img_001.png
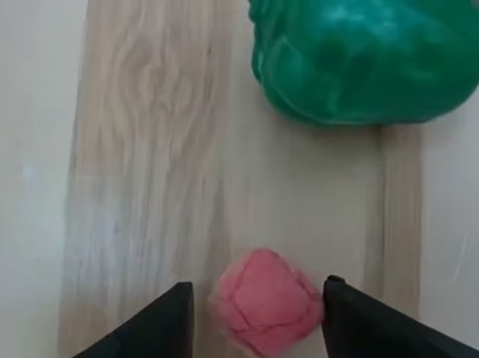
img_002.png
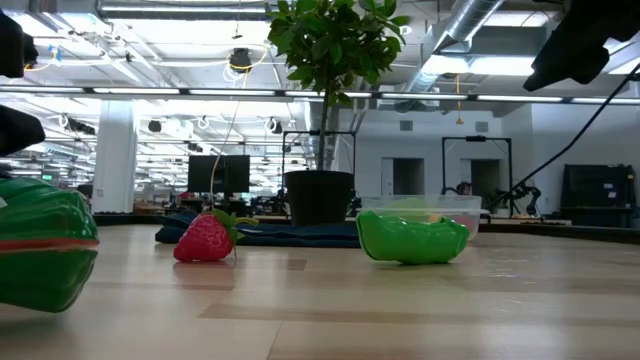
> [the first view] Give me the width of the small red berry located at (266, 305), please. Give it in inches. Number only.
1.0
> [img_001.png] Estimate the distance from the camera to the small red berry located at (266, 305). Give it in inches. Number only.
3.8
